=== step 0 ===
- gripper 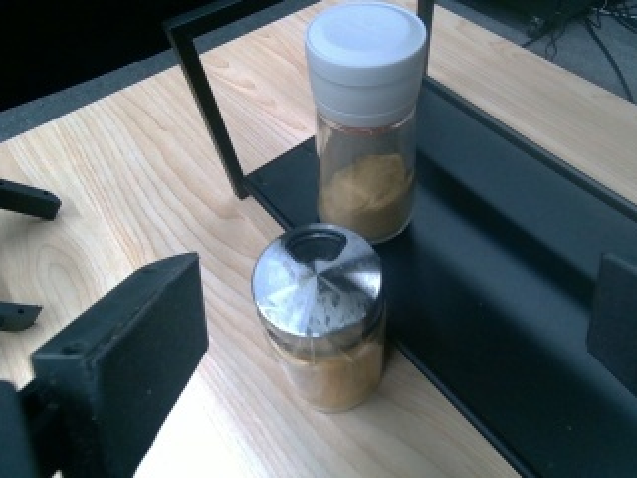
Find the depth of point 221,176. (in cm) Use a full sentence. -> The camera is separated from point 221,176 by 38.2 cm.
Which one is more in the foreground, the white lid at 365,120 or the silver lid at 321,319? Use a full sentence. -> Of the white lid at 365,120 and the silver lid at 321,319, the camera is closer to the silver lid.
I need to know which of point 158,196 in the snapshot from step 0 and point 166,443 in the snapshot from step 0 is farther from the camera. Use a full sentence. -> Of point 158,196 in the snapshot from step 0 and point 166,443 in the snapshot from step 0, the one farther from the camera is point 158,196 in the snapshot from step 0.
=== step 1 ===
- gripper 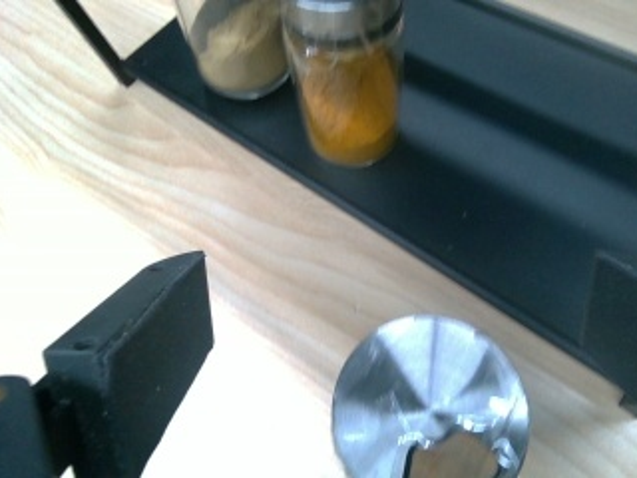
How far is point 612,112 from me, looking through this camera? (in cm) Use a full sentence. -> Point 612,112 appears at a camera distance of 27.7 cm.
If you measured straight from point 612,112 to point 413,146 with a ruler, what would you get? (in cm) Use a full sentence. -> The straight-line distance between point 612,112 and point 413,146 is 13.8 cm.
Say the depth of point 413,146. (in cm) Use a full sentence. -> Measured from the camera, point 413,146 is 28.8 cm away.
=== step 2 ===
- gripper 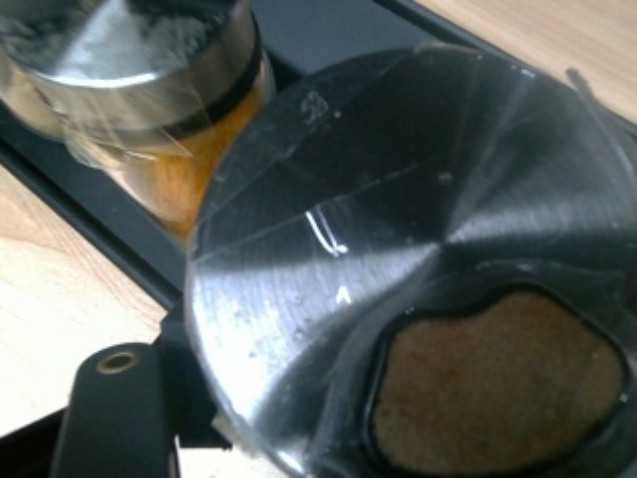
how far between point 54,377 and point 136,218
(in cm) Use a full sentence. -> The distance separating point 54,377 and point 136,218 is roughly 7.1 cm.
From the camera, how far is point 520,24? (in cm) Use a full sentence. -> Measured from the camera, point 520,24 is 27.1 cm away.
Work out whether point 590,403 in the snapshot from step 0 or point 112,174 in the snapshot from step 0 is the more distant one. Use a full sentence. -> Of point 590,403 in the snapshot from step 0 and point 112,174 in the snapshot from step 0, the one with the larger depth is point 112,174 in the snapshot from step 0.
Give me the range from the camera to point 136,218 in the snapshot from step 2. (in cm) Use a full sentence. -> The depth of point 136,218 in the snapshot from step 2 is 20.0 cm.
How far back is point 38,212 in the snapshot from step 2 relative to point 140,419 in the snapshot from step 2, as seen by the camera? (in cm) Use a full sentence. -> Subtracting the depth of point 140,419 in the snapshot from step 2 from that of point 38,212 in the snapshot from step 2 gives 14.1 cm.
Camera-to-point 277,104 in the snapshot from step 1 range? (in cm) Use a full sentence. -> The camera is separated from point 277,104 in the snapshot from step 1 by 32.3 cm.
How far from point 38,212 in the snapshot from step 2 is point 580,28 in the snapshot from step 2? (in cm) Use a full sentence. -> The real-world distance between point 580,28 in the snapshot from step 2 and point 38,212 in the snapshot from step 2 is approximately 32.7 cm.
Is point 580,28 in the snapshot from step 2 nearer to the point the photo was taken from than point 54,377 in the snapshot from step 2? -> No.
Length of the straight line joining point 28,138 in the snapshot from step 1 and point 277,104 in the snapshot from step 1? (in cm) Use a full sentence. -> The vector from point 28,138 in the snapshot from step 1 to point 277,104 in the snapshot from step 1 has a length of 20.1 cm.
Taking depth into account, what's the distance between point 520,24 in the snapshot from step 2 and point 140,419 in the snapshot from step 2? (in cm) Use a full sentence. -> A straight line from point 520,24 in the snapshot from step 2 to point 140,419 in the snapshot from step 2 would be 30.9 cm long.
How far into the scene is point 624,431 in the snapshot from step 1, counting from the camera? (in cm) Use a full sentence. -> The range from the camera to point 624,431 in the snapshot from step 1 is 20.4 cm.
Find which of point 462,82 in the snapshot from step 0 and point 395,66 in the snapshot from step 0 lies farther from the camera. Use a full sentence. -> Looking at point 462,82 in the snapshot from step 0 and point 395,66 in the snapshot from step 0, the one further back is point 462,82 in the snapshot from step 0.
